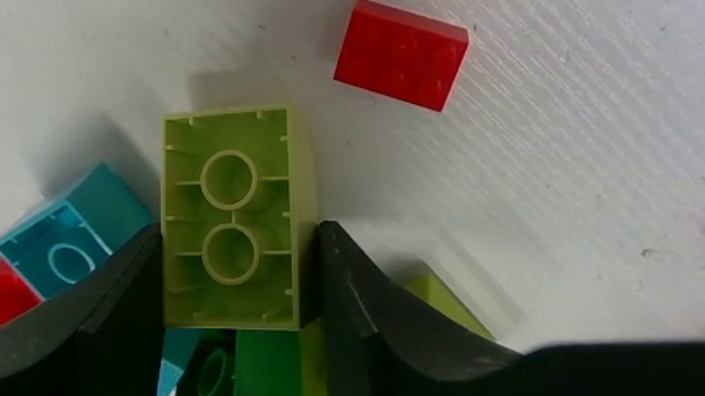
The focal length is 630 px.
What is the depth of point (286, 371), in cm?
15.2
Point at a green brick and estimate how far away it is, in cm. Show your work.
Position in the image: (240, 210)
Endpoints: (240, 109), (240, 327)
Span in the image = 327 - 109 = 218 px
Actual span ≈ 4.7 cm
Distance from the camera = focal length * actual span / span in the image = 630 * 4.7 / 218 = 13.6 cm
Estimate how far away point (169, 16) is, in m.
0.14
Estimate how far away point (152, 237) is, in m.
0.13
